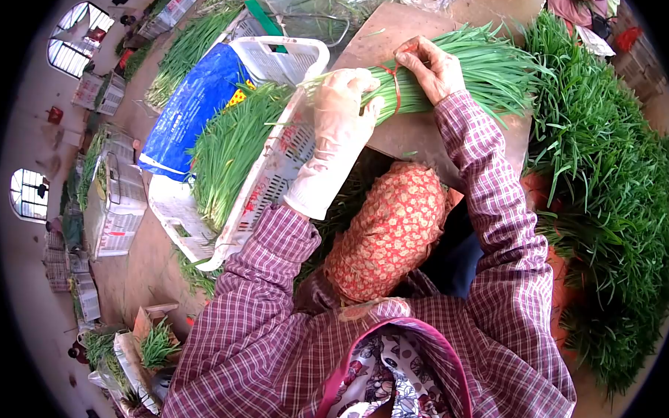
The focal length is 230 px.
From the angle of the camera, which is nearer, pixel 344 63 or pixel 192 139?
pixel 344 63

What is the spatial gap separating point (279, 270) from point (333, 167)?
0.519ft

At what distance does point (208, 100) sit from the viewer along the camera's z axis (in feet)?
2.206

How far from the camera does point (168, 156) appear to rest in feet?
2.089

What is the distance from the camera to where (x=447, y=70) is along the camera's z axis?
0.708 feet

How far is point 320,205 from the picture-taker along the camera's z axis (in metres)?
0.298

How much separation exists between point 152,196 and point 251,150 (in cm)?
41.5

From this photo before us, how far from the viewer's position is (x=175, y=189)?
70.9cm

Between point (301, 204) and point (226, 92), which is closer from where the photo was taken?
point (301, 204)

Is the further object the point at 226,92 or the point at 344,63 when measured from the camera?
the point at 226,92

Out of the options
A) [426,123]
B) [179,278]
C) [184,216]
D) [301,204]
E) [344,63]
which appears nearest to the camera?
[301,204]

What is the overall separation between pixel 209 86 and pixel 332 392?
884mm

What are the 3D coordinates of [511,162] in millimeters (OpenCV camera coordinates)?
(337, -89, 330)

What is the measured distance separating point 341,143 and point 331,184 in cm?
5.5

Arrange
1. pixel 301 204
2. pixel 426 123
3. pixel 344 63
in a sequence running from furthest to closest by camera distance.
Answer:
pixel 344 63 → pixel 426 123 → pixel 301 204

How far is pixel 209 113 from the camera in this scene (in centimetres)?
70.9

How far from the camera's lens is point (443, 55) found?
209 mm

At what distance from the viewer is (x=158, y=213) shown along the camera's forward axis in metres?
0.584

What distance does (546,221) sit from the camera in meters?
0.513

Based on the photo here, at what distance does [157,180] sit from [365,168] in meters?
0.733

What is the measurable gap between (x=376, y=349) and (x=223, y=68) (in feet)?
3.002

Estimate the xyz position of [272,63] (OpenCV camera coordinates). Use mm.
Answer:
(-230, -522, 674)

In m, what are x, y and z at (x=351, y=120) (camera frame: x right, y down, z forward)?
(0.019, -0.104, 0.252)
